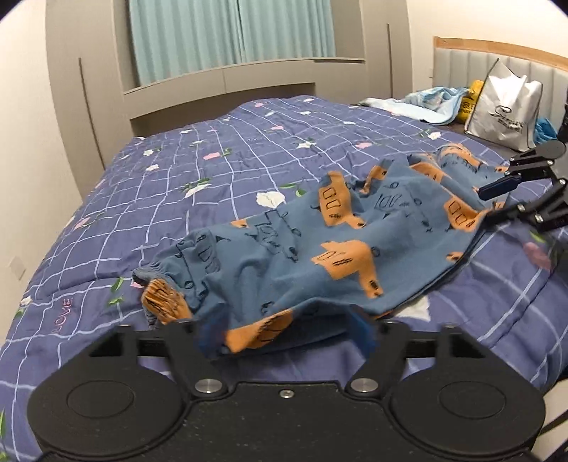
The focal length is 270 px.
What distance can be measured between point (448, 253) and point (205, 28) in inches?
93.18

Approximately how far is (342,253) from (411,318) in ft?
0.247

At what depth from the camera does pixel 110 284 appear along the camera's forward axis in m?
0.248

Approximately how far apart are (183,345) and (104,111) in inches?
75.65

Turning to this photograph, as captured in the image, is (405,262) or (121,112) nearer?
(405,262)

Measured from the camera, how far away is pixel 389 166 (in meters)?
0.320

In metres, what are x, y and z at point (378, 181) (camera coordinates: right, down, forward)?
(0.114, -0.082, 0.315)

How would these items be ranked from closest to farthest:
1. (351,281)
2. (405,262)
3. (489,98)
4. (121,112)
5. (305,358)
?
(305,358) → (351,281) → (405,262) → (489,98) → (121,112)

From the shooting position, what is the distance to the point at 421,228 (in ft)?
0.799

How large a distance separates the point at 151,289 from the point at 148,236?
0.196 meters

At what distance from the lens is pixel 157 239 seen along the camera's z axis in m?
0.312

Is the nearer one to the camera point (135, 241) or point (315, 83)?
point (135, 241)

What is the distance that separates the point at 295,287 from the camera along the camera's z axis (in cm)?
18.7

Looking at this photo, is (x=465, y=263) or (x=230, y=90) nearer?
(x=465, y=263)

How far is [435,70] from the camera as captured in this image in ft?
4.611

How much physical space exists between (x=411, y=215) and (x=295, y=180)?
211 millimetres

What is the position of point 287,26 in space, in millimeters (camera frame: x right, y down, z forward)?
(-8, -1905, 1730)

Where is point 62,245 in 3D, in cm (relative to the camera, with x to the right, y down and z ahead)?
(-38.5, -0.2, 33.3)

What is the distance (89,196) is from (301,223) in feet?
2.108

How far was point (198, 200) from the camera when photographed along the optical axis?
392 millimetres

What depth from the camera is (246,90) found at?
1596mm

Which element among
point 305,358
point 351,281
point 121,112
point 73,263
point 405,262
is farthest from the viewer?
point 121,112

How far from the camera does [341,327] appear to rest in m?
0.174
